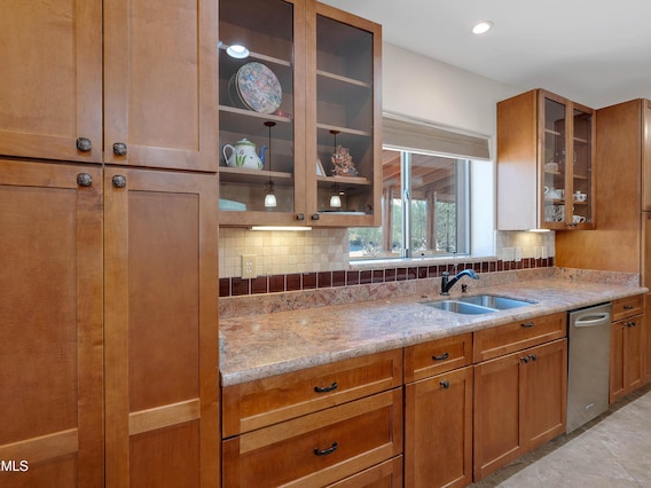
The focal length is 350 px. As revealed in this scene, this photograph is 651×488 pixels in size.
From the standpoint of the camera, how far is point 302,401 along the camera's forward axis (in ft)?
4.03

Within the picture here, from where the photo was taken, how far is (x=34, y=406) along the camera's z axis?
0.85 m

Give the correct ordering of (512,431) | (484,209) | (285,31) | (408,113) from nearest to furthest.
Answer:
(285,31) < (512,431) < (408,113) < (484,209)

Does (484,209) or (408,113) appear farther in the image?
(484,209)

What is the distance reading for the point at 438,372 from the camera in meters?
1.58

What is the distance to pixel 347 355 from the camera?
4.24 ft

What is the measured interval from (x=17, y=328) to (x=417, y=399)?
55.8 inches

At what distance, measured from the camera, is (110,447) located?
36.4 inches

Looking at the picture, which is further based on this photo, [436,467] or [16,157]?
[436,467]

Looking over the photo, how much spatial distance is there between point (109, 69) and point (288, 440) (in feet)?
4.20

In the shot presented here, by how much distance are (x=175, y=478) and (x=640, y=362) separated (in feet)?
11.4

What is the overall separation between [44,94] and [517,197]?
293 centimetres

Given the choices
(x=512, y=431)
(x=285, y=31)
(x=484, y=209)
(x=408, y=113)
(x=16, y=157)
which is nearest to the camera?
(x=16, y=157)

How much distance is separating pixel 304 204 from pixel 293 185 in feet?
0.33

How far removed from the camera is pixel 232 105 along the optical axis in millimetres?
1511

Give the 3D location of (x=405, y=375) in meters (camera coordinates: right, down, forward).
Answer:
(0.33, 0.55, 1.48)

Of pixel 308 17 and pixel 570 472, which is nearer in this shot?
pixel 308 17

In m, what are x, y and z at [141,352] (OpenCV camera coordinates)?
(-0.52, 0.31, 0.96)

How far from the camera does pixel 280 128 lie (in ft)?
5.20

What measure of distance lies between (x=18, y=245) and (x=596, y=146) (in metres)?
3.91

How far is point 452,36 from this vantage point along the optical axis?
2263 mm

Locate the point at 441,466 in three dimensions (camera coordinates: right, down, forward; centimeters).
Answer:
(53, 102, 161)

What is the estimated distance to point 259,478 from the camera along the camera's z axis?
1161 millimetres
